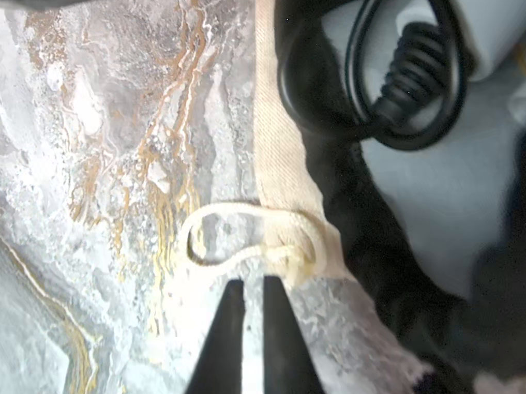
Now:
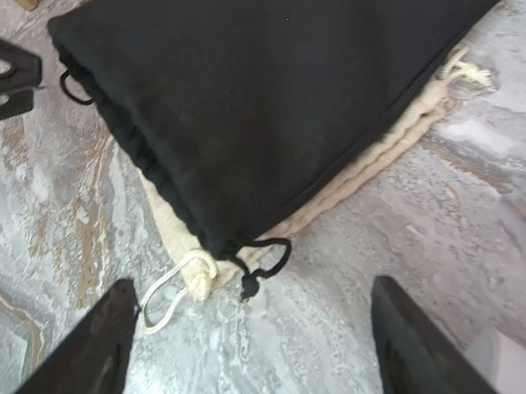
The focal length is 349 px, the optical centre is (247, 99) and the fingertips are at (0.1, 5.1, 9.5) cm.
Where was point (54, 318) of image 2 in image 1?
[112, 336]
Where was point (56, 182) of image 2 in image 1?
[113, 107]
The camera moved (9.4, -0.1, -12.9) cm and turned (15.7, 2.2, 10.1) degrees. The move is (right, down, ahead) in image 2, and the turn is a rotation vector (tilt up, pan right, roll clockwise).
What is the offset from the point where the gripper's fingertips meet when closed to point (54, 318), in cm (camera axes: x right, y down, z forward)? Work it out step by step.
In image 1: (112, 336)
Lens distortion: small
Without the rotation = (112, 336) rotated by (-15.7, -2.2, -10.1) degrees = (121, 551)
Parallax in y = 551 - 318 = 233 px
Pixels from centre = 551 - 99 = 452 px
Depth = (focal length * move down - pixels from centre * move ahead) / parallax = (349 * (-0.1) - 452 * (-12.9)) / 233 = (-34.9 - (-5830.8)) / 233 = 5795.9 / 233 = 24.9 cm
Right of the camera ≈ -13.9 cm
Down from the camera ≈ 14.6 cm
From the fingertips = (right, down, depth) - fingertips = (-13.9, 14.6, 24.9) - (0.1, 5.1, 9.5) = (-14.0, 9.5, 15.4) cm
Would closing now pinch that exact spot? no
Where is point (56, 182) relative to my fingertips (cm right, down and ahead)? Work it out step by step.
In image 1: (113, 107)
Lens distortion: small, but non-square pixels can throw off triangulation
Estimated depth ≈ 30.4 cm
Right of the camera ≈ -16.7 cm
Down from the camera ≈ 6.7 cm
From the fingertips = (right, down, depth) - fingertips = (-16.7, 6.7, 30.4) - (0.1, 5.1, 9.5) = (-16.8, 1.6, 20.9) cm
Would closing now pinch that exact spot? no
